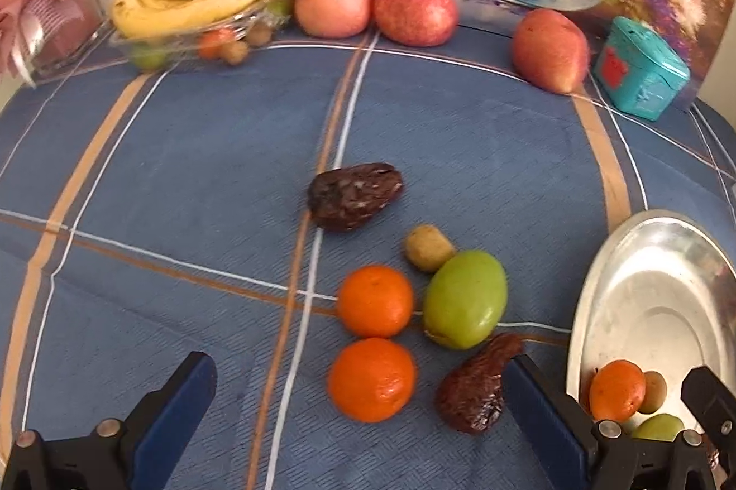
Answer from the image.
Facing the camera, which way do I nudge the green fruit @ 466,298 so it gets nearer the dark wrinkled fruit @ 344,197, my left or right?
[A] left [B] right
B
To swap the dark wrinkled fruit @ 344,197 and the green fruit @ 466,298, which way should someone at the camera slide the dark wrinkled fruit @ 344,197, left or right?
[A] left [B] right
B
